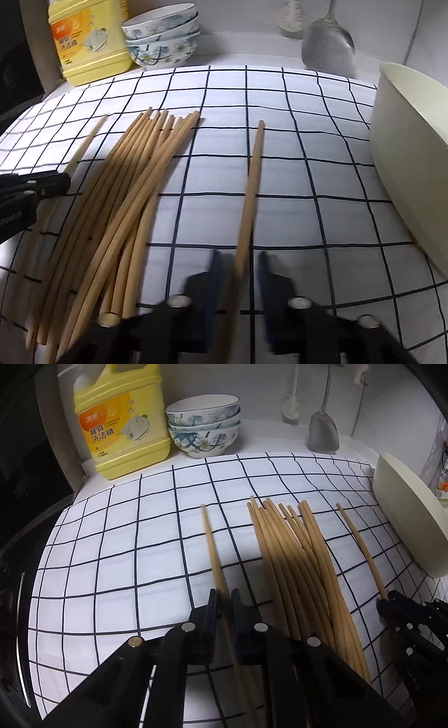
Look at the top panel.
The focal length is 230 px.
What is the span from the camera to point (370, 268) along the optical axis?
116 mm

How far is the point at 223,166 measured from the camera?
0.570 feet

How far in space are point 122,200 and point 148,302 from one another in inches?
2.97

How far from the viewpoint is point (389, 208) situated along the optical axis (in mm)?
146

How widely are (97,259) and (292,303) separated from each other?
0.116 m

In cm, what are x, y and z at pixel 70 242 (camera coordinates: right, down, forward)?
(-10.8, 3.9, 12.8)

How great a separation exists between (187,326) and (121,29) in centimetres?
39.2

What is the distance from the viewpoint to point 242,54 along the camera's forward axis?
0.368 metres

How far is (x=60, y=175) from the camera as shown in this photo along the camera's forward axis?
15.3 cm

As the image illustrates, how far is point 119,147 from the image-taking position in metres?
0.191

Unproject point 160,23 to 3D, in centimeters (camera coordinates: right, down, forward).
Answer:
(-8.6, -21.2, 23.8)

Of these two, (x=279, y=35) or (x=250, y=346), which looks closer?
(x=250, y=346)

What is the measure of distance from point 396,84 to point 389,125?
0.133m

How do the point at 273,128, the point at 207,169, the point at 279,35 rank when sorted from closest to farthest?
the point at 207,169
the point at 273,128
the point at 279,35

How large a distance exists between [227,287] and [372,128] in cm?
18.5

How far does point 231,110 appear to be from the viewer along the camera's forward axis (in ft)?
0.741

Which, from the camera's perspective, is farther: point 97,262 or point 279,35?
point 279,35

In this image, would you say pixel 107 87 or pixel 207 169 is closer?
pixel 207 169

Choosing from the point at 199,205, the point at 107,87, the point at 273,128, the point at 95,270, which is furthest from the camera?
the point at 107,87

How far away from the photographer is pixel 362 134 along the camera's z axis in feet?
0.676

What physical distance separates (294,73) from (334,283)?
0.255 meters

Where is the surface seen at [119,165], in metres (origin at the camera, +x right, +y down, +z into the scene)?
(-0.087, -0.015, 0.175)

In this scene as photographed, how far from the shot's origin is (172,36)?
0.259 meters
